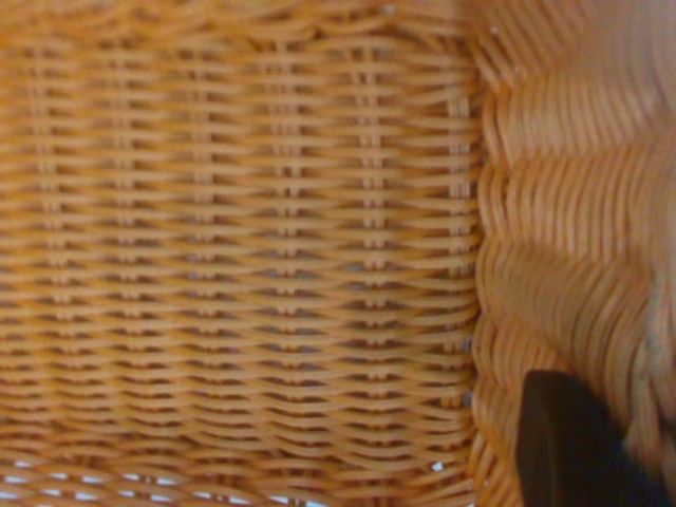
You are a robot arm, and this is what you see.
viewer distance to point [561, 402] - 10.9 cm
closest between point [560, 471] and point [541, 375] - point [560, 471]
point [561, 391] range from camera - 11.3 cm
d(point [560, 471], point [561, 402]) - 2.1 cm
depth at point [558, 435] - 9.9 cm
